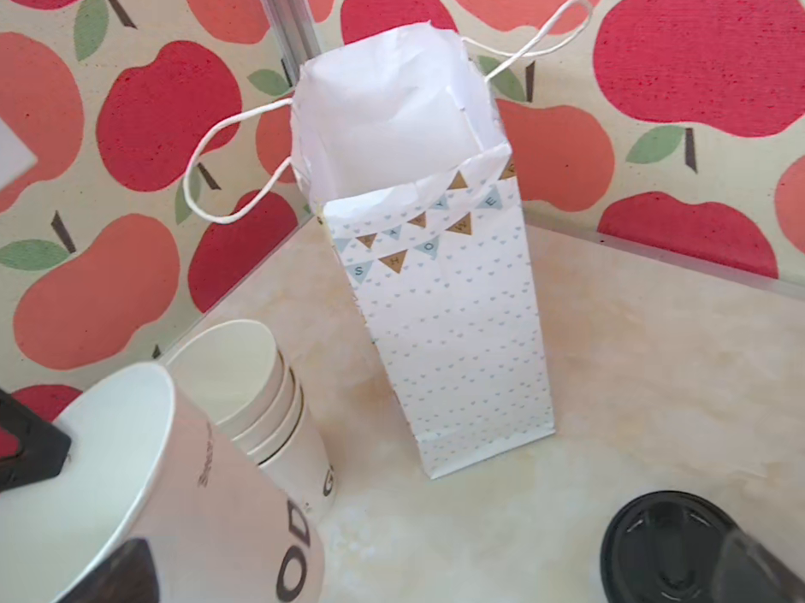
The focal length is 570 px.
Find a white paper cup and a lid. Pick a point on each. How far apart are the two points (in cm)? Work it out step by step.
White paper cup: pixel (228, 367), depth ≈ 41.5 cm
Lid: pixel (667, 531), depth ≈ 35.5 cm
Difference in the image plane ≈ 30.4 cm
Depth difference = 41.5 - 35.5 = 6.0 cm
Distance = sqrt(difference in the image plane^2 + depth difference^2) = sqrt(30.4^2 + 6.0^2) = 31.0 cm
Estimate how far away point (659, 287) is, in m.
0.577
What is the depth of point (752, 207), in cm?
55.1
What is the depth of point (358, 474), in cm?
50.3
